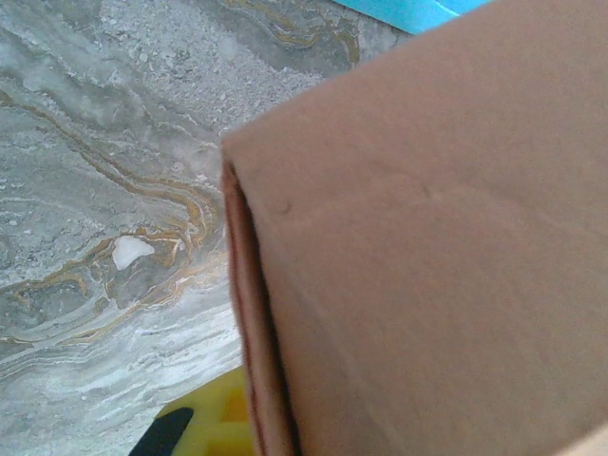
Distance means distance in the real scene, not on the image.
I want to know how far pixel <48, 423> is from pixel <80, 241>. 10.5 centimeters
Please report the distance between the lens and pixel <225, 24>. 20.7 centimeters
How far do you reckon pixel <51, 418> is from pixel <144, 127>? 16.8 centimeters
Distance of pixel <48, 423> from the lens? 20.4 centimeters
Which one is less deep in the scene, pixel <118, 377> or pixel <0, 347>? pixel <0, 347>
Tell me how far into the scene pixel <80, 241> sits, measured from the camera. 19.1 centimeters
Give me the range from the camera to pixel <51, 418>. 20.4 centimeters
